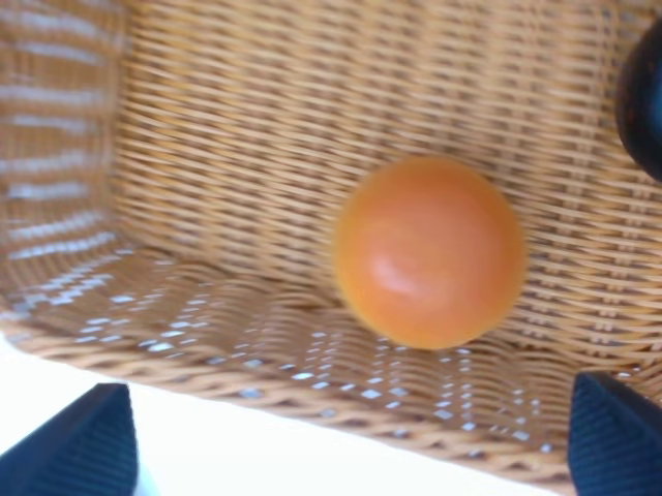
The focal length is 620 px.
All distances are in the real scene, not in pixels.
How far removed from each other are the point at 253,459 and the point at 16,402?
0.121 metres

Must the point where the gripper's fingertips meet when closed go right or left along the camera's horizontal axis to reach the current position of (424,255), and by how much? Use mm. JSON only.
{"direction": "right", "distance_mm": 28}

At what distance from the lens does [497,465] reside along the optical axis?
0.689 ft

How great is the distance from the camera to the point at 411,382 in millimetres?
232

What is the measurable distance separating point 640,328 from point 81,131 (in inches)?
9.45

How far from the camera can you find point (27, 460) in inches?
3.53

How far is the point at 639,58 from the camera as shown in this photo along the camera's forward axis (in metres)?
0.209

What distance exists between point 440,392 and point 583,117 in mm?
122

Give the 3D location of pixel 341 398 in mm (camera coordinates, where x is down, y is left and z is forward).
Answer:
(51, -4, 219)

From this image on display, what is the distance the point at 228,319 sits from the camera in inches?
9.80

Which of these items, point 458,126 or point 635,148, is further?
point 458,126

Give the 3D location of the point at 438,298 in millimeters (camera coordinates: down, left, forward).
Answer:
(16, -38, 217)

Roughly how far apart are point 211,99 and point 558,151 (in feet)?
0.477

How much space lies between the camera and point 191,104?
270 mm

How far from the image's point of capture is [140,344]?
22.7 cm

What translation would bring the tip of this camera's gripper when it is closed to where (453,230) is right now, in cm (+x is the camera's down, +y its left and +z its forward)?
(-3.8, -3.8, 9.4)

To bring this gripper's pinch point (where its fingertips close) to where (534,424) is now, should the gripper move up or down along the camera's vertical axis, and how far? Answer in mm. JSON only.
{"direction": "down", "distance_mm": 30}

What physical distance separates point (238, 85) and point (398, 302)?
0.389ft

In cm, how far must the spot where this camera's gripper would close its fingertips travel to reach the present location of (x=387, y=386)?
11.1

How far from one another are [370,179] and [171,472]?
0.177m

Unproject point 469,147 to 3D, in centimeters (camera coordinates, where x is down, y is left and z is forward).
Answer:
(-4.3, -5.7, 25.6)

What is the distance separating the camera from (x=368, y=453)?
0.949 feet

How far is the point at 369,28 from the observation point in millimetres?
255

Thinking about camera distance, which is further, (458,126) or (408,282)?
(458,126)
